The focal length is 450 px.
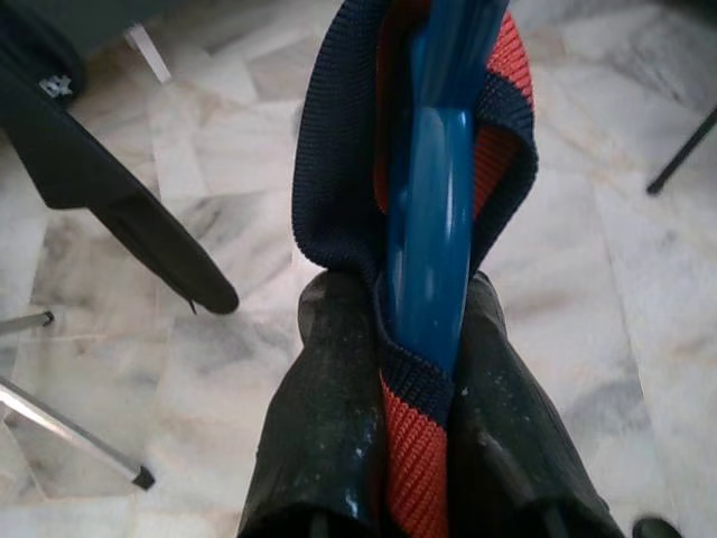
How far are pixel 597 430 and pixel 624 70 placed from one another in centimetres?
84.5

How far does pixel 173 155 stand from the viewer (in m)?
1.124

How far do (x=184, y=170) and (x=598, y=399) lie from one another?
0.998 m

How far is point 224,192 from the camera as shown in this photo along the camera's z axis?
1.040m

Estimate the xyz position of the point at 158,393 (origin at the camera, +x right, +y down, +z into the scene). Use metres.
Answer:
(-0.368, 0.225, 0.830)

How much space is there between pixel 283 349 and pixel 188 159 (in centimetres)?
57.3

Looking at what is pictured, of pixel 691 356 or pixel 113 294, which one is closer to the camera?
pixel 691 356

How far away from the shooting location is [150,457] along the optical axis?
30.64 inches

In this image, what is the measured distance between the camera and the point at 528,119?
60mm

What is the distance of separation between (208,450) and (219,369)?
0.141 metres

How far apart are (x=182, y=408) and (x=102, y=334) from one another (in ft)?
0.812

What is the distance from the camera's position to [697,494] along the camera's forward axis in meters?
0.632

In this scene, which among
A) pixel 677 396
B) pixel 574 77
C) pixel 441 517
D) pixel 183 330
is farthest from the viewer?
pixel 574 77

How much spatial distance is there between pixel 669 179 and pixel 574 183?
0.186 meters

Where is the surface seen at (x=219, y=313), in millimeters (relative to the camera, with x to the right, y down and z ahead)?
(-267, 79, 866)

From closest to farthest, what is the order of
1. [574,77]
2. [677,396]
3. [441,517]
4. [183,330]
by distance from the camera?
[441,517] < [677,396] < [183,330] < [574,77]

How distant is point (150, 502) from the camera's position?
743 mm

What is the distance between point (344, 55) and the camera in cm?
6.8

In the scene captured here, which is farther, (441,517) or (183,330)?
(183,330)

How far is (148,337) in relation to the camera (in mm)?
885

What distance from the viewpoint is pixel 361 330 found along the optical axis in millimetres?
67

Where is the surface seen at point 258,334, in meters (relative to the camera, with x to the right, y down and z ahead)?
(-0.190, 0.119, 0.859)

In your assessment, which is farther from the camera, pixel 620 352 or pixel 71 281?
pixel 71 281
